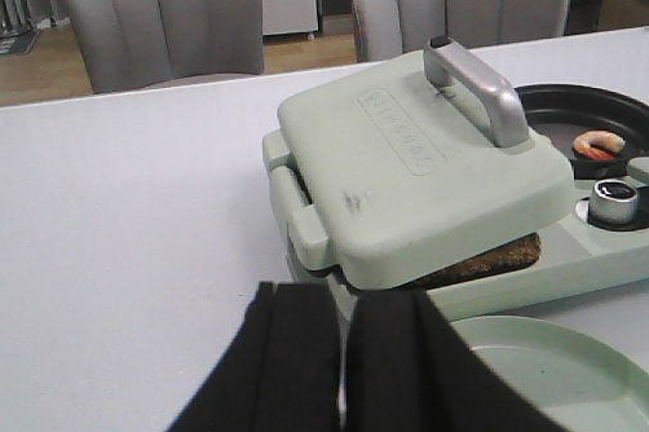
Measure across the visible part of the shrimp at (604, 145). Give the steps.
True size: about 4.2 cm
Opposite edges: (573, 145), (623, 145)
Size in pixels = 623 - 573 = 50 px
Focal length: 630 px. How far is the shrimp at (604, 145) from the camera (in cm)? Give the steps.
Depth = focal length * true size / size in pixels = 630 * 4.2 / 50 = 52.9 cm
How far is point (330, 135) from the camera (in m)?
0.510
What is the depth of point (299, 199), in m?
0.477
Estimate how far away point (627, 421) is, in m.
0.383
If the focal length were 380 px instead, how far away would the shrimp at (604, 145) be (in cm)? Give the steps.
Depth = focal length * true size / size in pixels = 380 * 4.2 / 50 = 31.9 cm
